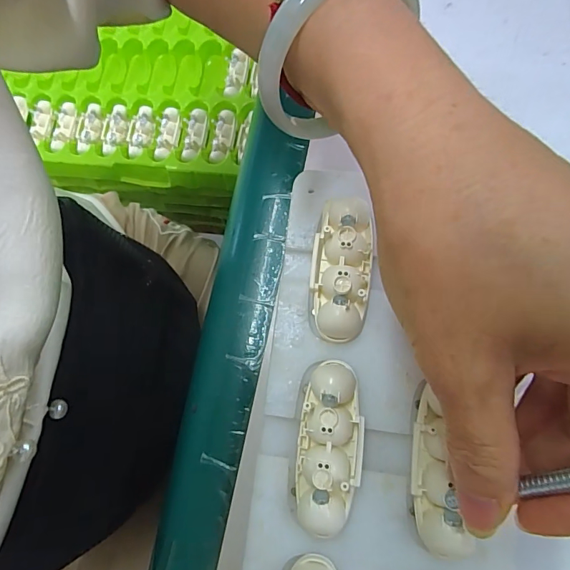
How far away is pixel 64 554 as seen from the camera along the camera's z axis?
284 millimetres

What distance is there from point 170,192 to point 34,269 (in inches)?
11.87

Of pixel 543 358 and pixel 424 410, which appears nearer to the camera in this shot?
pixel 543 358

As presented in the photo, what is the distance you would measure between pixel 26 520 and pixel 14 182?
0.778ft

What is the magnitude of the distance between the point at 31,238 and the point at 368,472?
173 millimetres

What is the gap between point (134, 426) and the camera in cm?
32.3

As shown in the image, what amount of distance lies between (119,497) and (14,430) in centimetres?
15.6

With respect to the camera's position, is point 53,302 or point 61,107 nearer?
point 53,302

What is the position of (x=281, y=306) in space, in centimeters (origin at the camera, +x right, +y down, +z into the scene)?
(-0.1, 0.9, 18.8)

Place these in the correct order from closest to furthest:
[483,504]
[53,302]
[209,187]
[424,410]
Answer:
[483,504], [424,410], [53,302], [209,187]

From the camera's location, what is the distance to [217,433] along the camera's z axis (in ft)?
0.65

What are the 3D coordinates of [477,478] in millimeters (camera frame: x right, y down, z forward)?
(55, 55, 120)

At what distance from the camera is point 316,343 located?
0.599ft

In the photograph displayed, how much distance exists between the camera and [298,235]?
0.20 metres

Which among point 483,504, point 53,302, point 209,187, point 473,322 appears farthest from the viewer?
point 209,187

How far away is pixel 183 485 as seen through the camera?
0.19 m

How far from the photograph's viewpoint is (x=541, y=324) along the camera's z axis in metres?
0.09

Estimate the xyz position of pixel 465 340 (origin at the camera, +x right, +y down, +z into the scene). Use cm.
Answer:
(4.3, 1.3, 10.2)

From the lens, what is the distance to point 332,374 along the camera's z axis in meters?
0.17

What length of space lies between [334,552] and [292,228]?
0.442 ft

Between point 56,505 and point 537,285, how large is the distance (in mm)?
333

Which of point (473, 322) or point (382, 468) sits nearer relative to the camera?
point (473, 322)

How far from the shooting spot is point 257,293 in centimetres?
21.2
